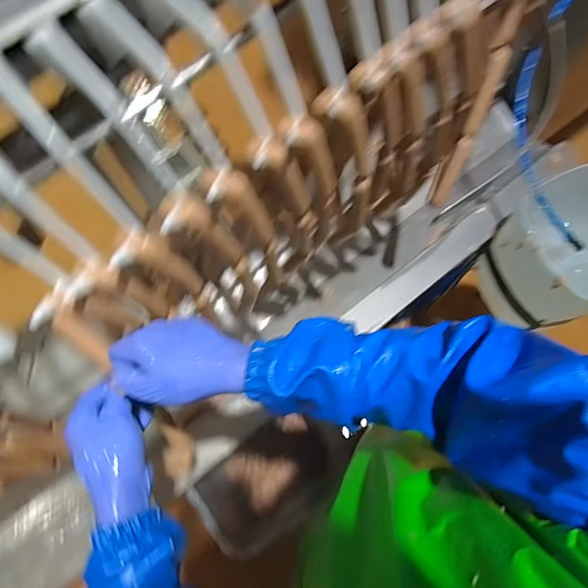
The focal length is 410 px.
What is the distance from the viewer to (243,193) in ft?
1.502

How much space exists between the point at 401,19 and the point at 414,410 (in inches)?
15.95

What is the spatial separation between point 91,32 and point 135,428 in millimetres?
354

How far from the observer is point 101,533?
337mm

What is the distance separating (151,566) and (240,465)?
81.1 cm

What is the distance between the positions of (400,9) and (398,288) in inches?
20.51

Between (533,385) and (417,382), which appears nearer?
(533,385)

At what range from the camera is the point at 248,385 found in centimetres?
35.3

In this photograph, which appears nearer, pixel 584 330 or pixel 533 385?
pixel 533 385

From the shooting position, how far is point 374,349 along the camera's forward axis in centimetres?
36.0

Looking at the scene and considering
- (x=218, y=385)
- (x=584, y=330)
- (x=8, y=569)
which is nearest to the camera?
(x=218, y=385)

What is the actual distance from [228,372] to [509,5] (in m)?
0.582

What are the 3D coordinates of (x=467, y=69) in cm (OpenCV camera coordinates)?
(21.6, -26.6, 54.6)

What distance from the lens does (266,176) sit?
47.0 cm

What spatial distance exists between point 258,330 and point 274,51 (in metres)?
0.582

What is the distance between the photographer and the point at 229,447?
0.805 metres

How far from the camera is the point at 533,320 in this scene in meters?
0.891

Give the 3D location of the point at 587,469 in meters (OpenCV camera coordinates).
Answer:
(0.163, 0.098, 0.206)

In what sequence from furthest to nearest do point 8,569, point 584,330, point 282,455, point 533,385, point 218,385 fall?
point 584,330 > point 282,455 > point 8,569 > point 218,385 > point 533,385

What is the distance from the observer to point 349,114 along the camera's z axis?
48.4 cm

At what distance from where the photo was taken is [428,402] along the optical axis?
329mm

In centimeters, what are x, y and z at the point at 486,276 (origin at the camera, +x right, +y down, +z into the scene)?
(46.9, -3.1, 99.4)

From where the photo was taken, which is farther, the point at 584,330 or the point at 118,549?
the point at 584,330
